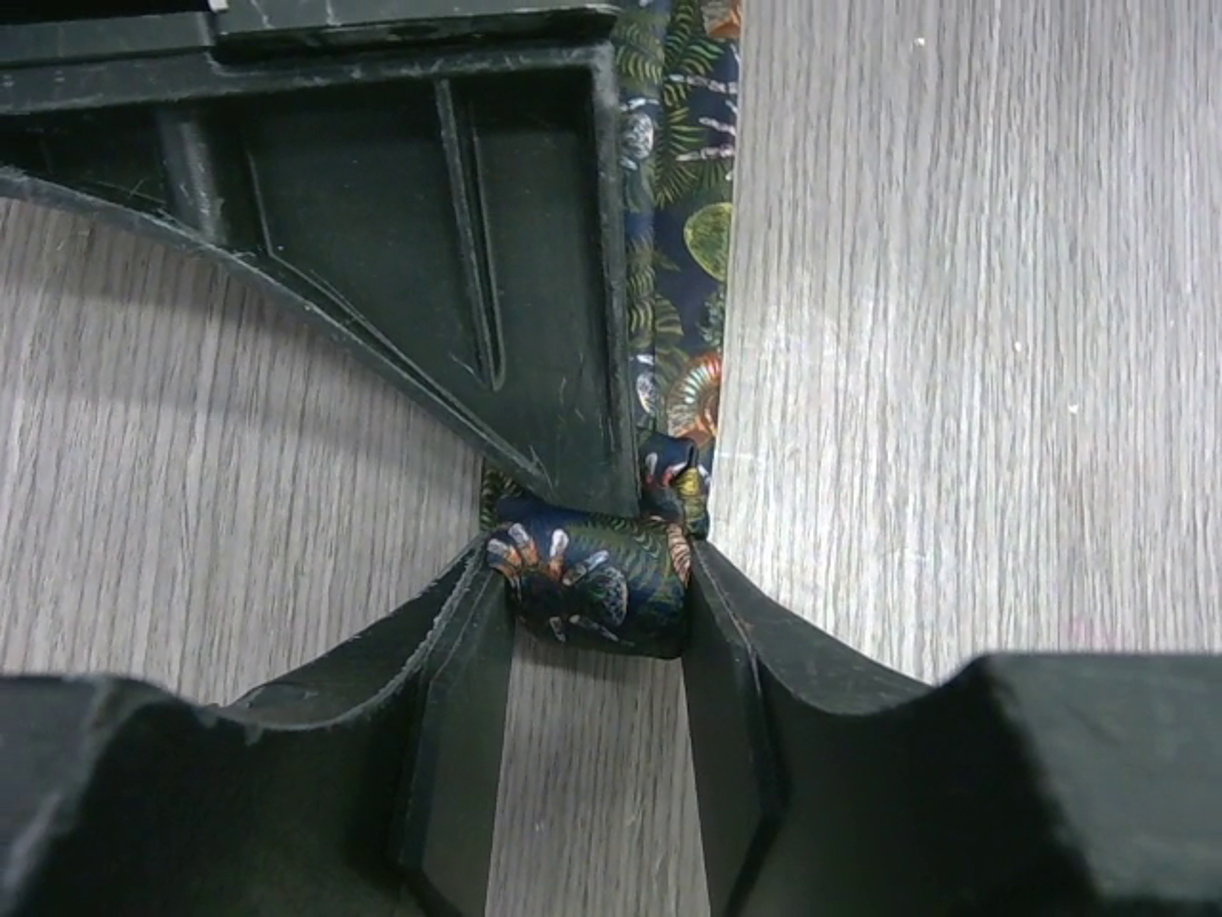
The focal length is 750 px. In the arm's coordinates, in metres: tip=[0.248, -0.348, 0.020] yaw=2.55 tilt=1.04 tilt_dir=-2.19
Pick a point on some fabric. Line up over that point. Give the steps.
Fabric: pixel (596, 581)
Spot straight below the gripper: (596, 554)
Error right in the picture ≈ -0.001 m
Error up in the picture ≈ -0.006 m
Picture right, in the arm's axes = (cos(yaw), sin(yaw)) = (cos(2.55), sin(2.55)) = (-0.830, 0.558)
Picture up, in the arm's axes = (-sin(yaw), cos(yaw)) = (-0.558, -0.830)
Move = error right × picture right + error up × picture up = -0.001 × (-0.830, 0.558) + (-0.006) × (-0.558, -0.830) = (0.004, 0.004) m
New position = tip + move = (0.248, -0.348) + (0.004, 0.004) = (0.252, -0.344) m
Distance to move = √(0.004² + 0.004²) = 0.006 m
Lined up before the move (within 0.02 m)? 0.006 < 0.02, so yes
